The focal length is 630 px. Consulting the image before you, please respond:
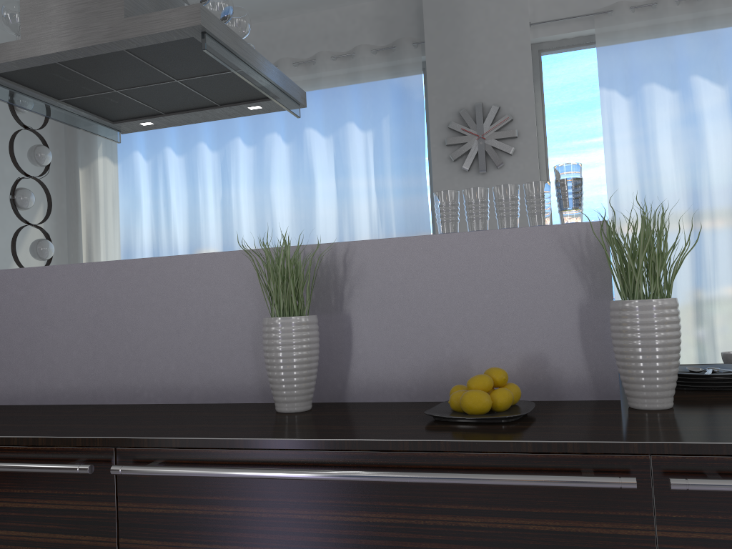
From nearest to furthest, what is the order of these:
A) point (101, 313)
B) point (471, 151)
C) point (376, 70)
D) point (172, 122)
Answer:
1. point (101, 313)
2. point (172, 122)
3. point (471, 151)
4. point (376, 70)

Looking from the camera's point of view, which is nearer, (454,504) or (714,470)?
(714,470)

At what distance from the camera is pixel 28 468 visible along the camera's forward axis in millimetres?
1412

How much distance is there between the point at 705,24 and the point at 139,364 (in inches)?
165

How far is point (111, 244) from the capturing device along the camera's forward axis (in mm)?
5455

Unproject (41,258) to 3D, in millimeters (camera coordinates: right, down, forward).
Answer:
(-2294, -114, 4485)

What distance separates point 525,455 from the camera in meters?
1.17

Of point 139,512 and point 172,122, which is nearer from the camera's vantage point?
point 139,512

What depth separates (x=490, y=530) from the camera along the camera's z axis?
1178 mm

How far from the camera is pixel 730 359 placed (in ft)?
6.23

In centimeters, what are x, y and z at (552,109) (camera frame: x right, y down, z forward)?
(138, -122, 468)

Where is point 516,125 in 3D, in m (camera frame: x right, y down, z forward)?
(1.06, -1.05, 4.48)

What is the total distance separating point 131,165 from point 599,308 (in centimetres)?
478

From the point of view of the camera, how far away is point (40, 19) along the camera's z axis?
2.18 metres

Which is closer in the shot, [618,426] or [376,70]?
[618,426]

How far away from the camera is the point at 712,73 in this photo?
4192mm

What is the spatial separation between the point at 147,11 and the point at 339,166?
9.00ft

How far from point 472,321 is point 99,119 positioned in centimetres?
211

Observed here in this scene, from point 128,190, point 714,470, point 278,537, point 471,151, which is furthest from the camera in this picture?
point 128,190

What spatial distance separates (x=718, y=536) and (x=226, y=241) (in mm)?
4471

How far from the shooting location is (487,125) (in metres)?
4.48

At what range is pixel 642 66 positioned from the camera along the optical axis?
14.3ft

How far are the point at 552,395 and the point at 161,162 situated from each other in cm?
454
